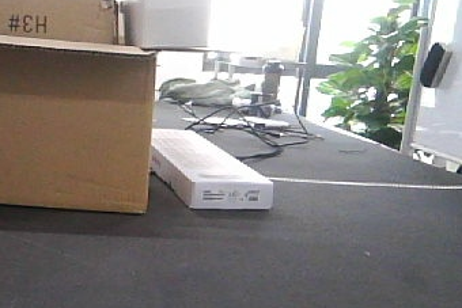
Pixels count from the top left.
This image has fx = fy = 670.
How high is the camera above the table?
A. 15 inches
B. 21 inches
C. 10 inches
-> C
